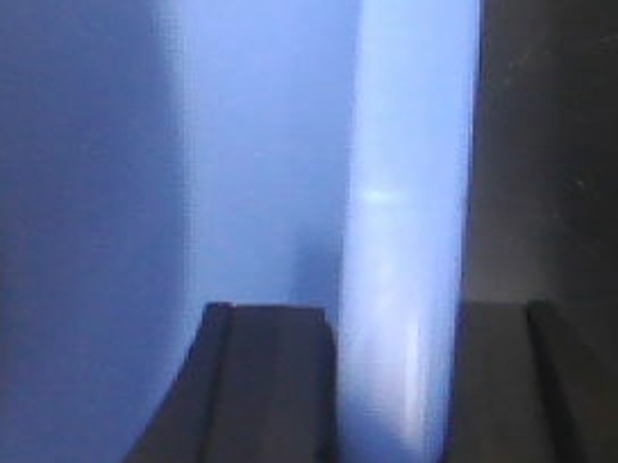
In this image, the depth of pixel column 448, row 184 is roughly 103 mm.
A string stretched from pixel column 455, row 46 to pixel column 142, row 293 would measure 93 mm.
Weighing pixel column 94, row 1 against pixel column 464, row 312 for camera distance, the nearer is pixel column 464, row 312.
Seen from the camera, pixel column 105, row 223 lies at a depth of 189 mm.
